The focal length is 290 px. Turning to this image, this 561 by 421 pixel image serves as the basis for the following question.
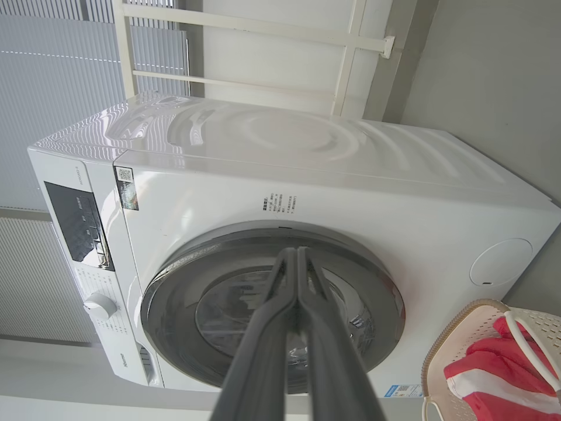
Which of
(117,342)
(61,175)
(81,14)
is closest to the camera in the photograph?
(61,175)

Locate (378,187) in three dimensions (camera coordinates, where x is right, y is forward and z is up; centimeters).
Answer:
(13.7, 40.4, 3.1)

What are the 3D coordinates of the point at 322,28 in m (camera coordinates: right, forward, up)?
(0.155, 1.094, 0.665)

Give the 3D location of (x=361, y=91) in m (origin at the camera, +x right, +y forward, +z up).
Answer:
(0.327, 1.191, 0.479)

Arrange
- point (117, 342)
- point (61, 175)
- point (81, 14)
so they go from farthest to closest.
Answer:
1. point (81, 14)
2. point (117, 342)
3. point (61, 175)

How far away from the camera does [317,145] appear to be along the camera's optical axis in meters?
0.530

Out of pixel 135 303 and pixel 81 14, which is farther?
pixel 81 14

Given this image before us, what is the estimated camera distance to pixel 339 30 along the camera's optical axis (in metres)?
1.097

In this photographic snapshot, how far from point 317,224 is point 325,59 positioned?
37.12 inches

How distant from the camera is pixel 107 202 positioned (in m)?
0.404

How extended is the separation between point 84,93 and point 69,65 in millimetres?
109

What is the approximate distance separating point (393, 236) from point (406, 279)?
87 mm

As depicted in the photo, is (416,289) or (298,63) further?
(298,63)

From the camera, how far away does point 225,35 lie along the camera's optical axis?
1.105 m

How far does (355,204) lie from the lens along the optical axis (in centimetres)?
39.6

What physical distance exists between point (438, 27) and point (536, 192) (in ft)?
2.213

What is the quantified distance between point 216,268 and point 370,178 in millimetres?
261

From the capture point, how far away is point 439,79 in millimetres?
861

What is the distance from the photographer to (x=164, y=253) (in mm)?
428

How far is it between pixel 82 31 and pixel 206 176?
1187 mm

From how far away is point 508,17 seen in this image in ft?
2.024

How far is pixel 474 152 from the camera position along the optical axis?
24.57 inches

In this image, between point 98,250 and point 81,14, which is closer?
point 98,250
